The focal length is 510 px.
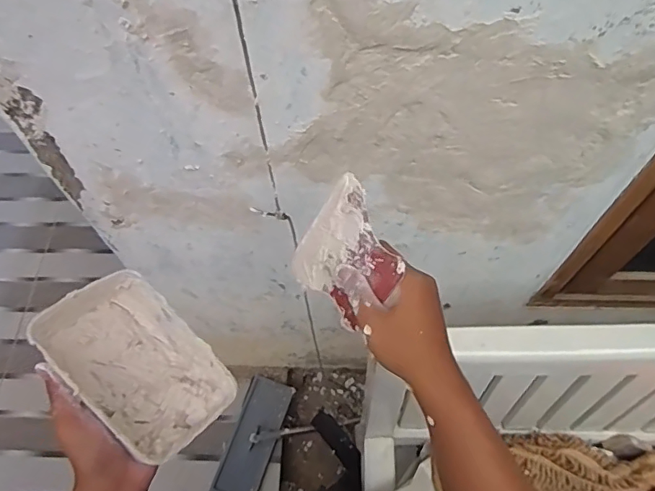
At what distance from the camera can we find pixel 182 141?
0.598 meters

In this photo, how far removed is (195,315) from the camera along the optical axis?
1.140 metres

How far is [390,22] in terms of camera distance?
0.452 m

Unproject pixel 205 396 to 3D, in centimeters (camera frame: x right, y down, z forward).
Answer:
(-11.8, 14.5, 48.6)

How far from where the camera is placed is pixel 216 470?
4.433ft

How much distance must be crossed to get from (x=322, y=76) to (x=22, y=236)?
68.44 inches

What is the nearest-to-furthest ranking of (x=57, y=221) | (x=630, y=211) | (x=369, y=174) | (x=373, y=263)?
(x=373, y=263) < (x=369, y=174) < (x=630, y=211) < (x=57, y=221)

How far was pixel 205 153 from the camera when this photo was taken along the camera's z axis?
2.034 ft

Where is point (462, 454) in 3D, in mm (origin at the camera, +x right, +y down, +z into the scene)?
(107, 166, 404)

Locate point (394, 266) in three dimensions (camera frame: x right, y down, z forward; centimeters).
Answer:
(5.6, 1.8, 42.3)

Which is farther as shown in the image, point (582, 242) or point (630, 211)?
point (582, 242)

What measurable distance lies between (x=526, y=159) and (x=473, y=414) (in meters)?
0.344

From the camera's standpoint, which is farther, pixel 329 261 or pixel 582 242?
pixel 582 242

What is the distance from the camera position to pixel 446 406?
41.1cm

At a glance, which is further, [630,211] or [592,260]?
[592,260]

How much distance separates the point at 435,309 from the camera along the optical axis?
1.430 feet

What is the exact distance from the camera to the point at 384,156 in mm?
618

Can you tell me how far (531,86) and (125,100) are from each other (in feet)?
1.401

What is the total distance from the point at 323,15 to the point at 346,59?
53mm

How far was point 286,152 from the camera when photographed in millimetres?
610

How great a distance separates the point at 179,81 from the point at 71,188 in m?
0.275

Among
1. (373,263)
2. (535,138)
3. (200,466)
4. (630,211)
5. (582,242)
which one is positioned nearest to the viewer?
(373,263)

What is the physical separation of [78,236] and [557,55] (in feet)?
5.693
